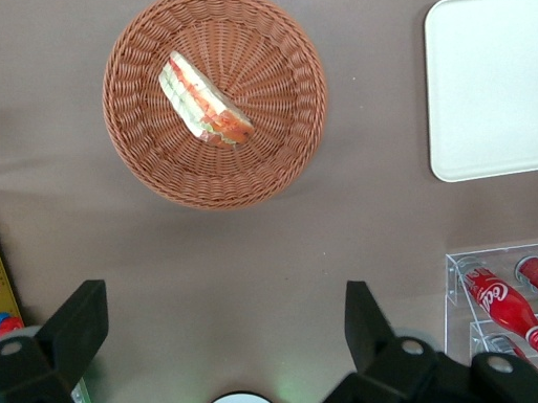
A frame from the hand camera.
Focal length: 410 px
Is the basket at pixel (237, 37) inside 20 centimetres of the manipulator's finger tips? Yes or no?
No.
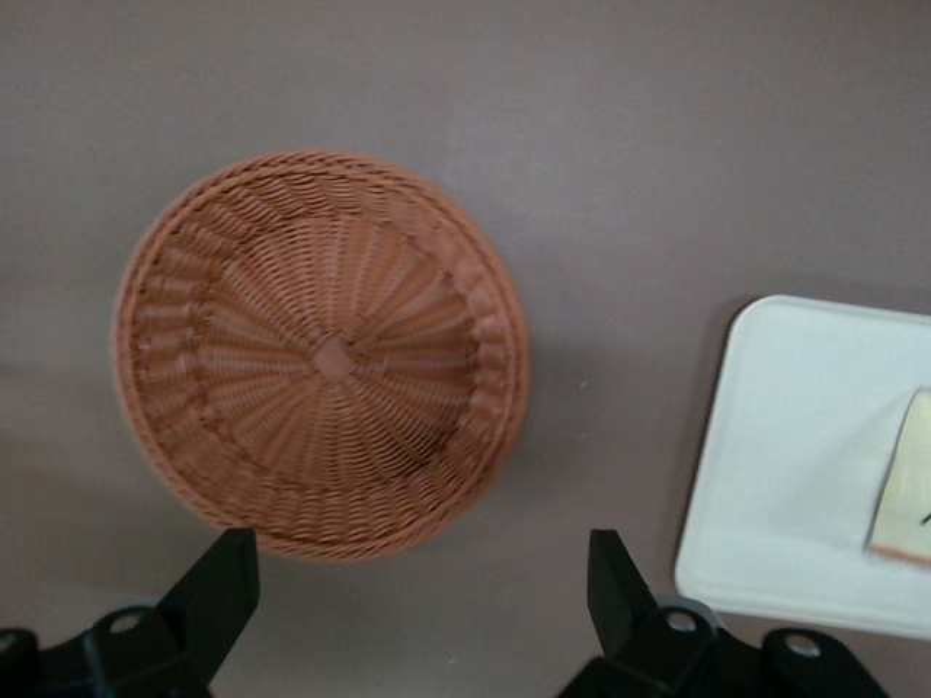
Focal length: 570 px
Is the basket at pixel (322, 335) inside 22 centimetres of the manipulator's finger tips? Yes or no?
No.
